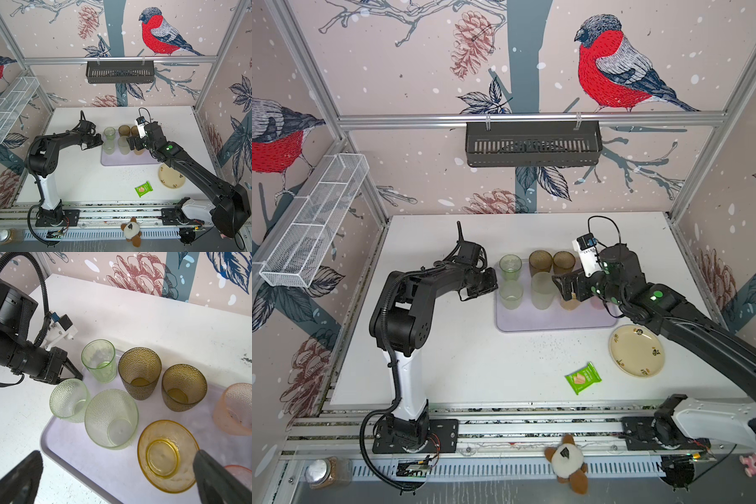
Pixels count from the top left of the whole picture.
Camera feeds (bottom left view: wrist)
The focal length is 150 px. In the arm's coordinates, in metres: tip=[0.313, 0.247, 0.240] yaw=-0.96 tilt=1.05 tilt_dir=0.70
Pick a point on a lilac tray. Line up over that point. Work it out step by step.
Lilac tray: pixel (89, 460)
Spot straight below the gripper: (136, 470)
Error right in the image ≈ -0.089 m
Error up in the image ≈ 0.016 m
Image right, in the arm's axes = (cos(yaw), sin(yaw)) = (cos(-0.96), sin(-0.96)) = (0.574, -0.819)
Image up, in the arm's axes = (-sin(yaw), cos(yaw)) = (0.819, 0.574)
Move = error right * image right + error up * image up = -0.089 * (0.574, -0.819) + 0.016 * (0.819, 0.574) = (-0.038, 0.082) m
Goal = tip + move = (0.313, 0.247) + (-0.038, 0.082) = (0.275, 0.329) m
Length of the move = sqrt((-0.038)^2 + 0.082^2) = 0.090 m
Already lined up (within 0.02 m)? 0.090 >= 0.02, so no
